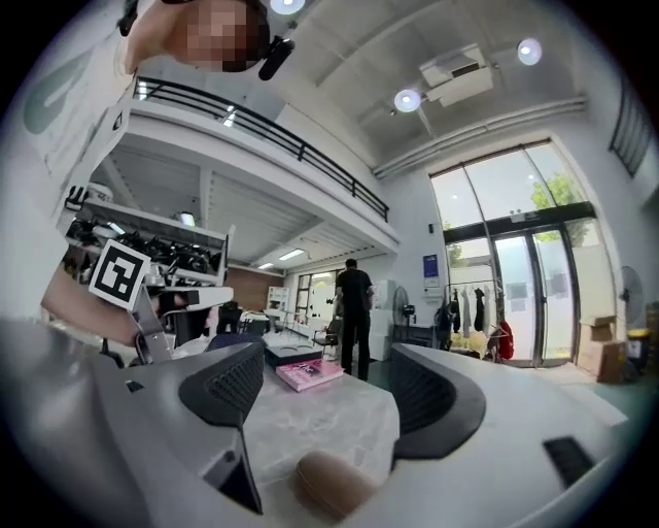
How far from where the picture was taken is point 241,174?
153.8cm

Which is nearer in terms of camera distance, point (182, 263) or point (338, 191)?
point (182, 263)

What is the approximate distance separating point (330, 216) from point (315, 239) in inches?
60.58

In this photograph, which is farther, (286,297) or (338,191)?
(286,297)

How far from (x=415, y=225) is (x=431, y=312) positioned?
1.942 meters

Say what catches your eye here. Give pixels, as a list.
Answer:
- case (335,484)
- person (354,318)

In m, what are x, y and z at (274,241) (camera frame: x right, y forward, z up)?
(-1.362, 4.078, 0.718)

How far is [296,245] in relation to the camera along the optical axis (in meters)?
4.273

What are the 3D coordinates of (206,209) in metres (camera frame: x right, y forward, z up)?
(-2.138, 2.328, 1.059)

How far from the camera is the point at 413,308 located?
2255 millimetres

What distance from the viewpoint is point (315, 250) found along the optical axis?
178.44 inches

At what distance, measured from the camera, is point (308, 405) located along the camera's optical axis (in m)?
0.364

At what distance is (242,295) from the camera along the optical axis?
530.0cm

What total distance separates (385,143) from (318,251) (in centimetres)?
382.2

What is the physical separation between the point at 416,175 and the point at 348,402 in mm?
4670

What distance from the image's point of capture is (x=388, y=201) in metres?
3.877

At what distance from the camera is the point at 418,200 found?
3224 mm

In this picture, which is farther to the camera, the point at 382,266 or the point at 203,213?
the point at 382,266
